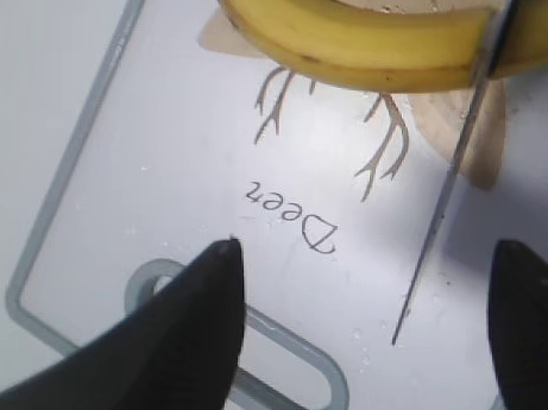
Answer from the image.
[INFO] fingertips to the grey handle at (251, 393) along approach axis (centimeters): 10.2
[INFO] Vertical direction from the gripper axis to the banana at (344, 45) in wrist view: up
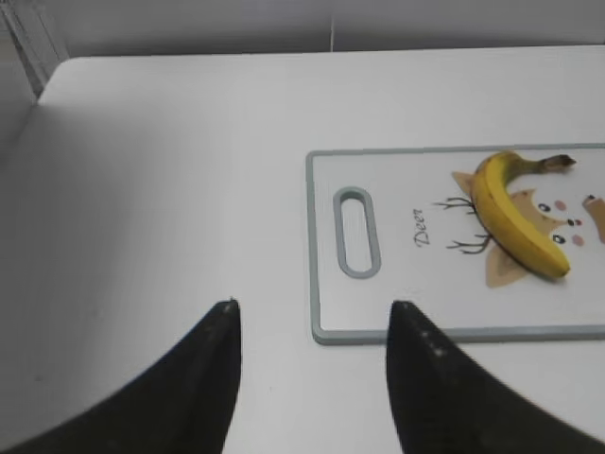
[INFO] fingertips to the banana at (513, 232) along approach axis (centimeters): 29.7
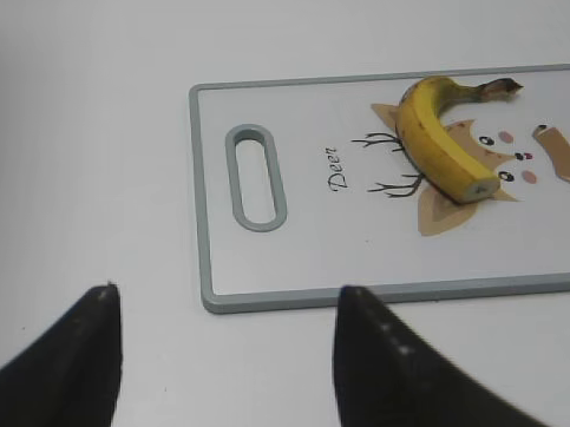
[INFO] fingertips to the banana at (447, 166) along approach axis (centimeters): 30.6
